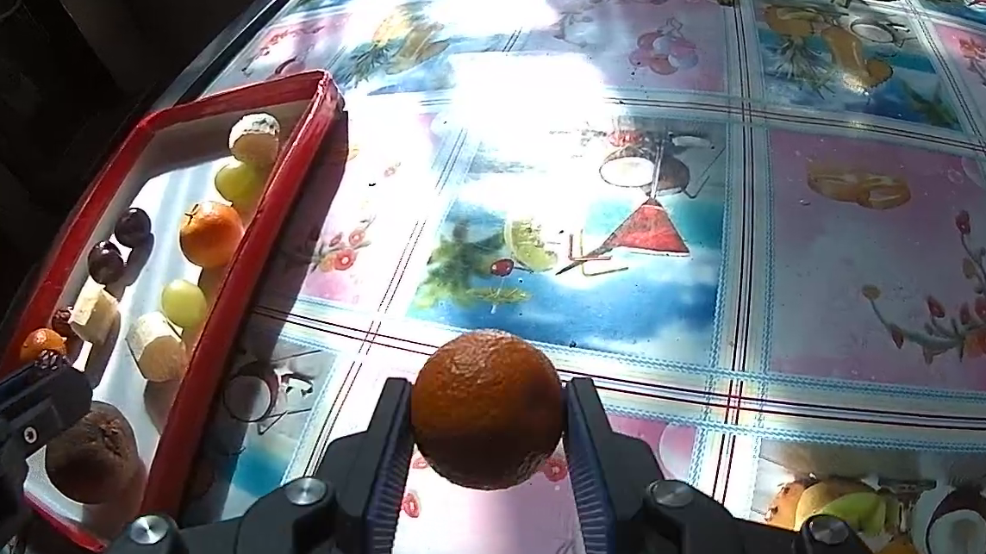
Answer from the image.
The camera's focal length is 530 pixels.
> Gust hitting the red-rimmed tray at (163, 169) on its outward-facing side: would it move right or left in the photo?
Right.
> Which half of the picture would contain the part of the red-rimmed tray at (163, 169), right or left, after a flip that keeps the left and right edges where they are?
Left.
